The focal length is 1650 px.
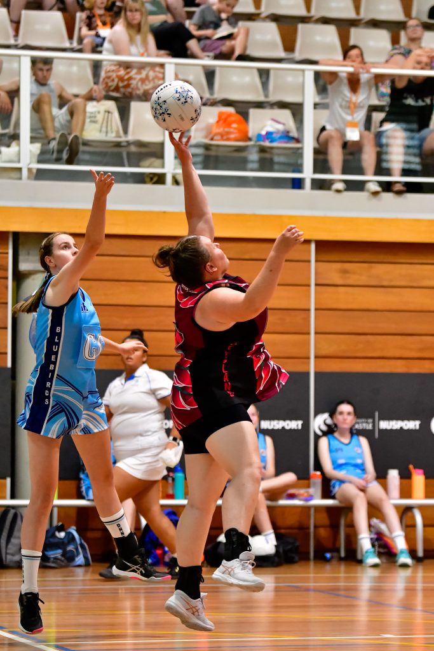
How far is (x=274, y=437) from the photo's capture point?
55.9 feet

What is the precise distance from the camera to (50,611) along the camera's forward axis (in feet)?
33.6

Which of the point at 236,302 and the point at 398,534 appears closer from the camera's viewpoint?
the point at 236,302

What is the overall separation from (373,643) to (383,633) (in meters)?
0.63

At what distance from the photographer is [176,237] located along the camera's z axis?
17.0 m

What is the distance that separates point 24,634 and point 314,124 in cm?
963

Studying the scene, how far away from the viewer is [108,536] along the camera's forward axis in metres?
16.5

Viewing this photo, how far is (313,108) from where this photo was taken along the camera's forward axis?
1717 cm

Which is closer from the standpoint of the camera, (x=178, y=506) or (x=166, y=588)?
(x=166, y=588)

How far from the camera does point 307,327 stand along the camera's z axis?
17398 millimetres

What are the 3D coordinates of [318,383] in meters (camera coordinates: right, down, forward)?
(1.07, 0.60, 17.29)

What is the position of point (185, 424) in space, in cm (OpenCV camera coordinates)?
(-15, 45, 755)

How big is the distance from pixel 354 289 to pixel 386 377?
3.28 feet

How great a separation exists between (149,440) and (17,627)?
5.25 m

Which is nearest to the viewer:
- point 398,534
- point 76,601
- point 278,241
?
point 278,241

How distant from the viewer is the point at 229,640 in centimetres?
811

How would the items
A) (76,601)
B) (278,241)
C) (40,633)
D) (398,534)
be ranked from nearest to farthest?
(278,241) < (40,633) < (76,601) < (398,534)

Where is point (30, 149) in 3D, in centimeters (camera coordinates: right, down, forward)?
(-185, -175, 1638)

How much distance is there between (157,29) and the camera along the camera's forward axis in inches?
764

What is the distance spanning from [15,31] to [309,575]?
29.0 feet

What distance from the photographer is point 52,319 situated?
8292mm

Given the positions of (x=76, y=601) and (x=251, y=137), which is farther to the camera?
(x=251, y=137)

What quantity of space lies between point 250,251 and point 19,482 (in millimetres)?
3413
